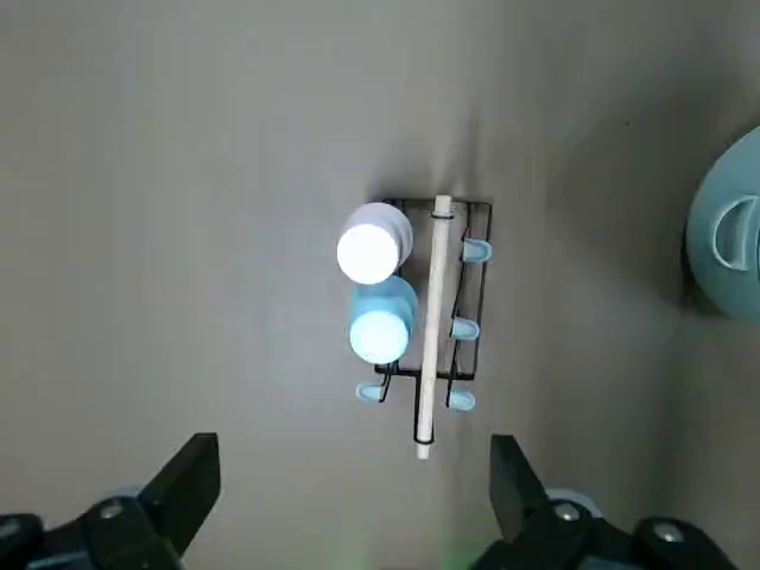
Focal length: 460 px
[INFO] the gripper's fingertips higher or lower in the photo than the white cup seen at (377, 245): Lower
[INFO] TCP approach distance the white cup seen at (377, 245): 0.268 metres
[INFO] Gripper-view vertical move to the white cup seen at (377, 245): Up
